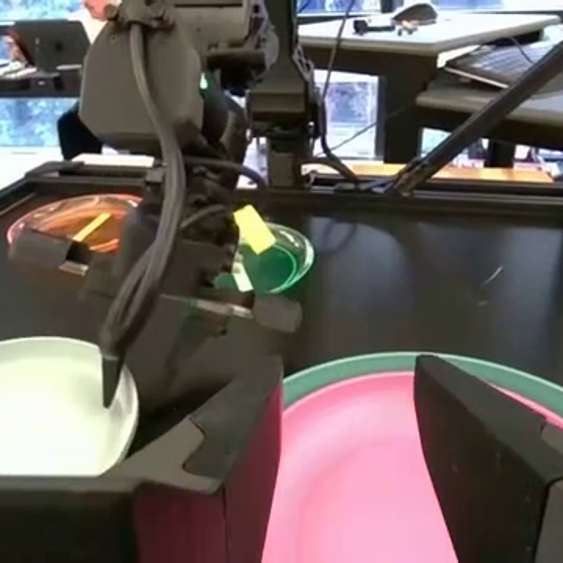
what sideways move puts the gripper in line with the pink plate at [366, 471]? It's 1.0 inches right.
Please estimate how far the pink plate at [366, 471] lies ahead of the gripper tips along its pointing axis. Roughly 4.9 inches ahead of the tips.
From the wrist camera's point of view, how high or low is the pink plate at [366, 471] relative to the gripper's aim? The pink plate at [366, 471] is 5.1 inches down.
